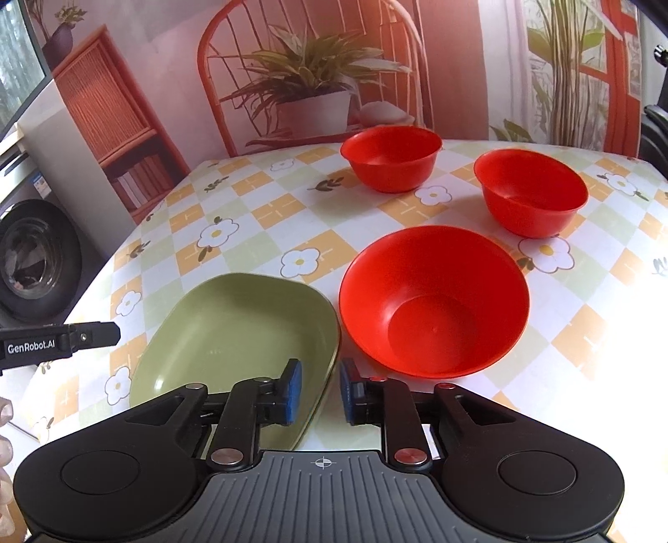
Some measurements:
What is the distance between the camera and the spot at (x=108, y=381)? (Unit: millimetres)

259 mm

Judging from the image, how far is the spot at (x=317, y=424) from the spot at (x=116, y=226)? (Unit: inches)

53.1 in

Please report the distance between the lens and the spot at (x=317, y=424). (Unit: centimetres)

18.5 cm

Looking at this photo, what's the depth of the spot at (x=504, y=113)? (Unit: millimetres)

446 mm

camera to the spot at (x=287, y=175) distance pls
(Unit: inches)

17.2 in

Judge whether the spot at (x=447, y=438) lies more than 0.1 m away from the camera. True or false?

False

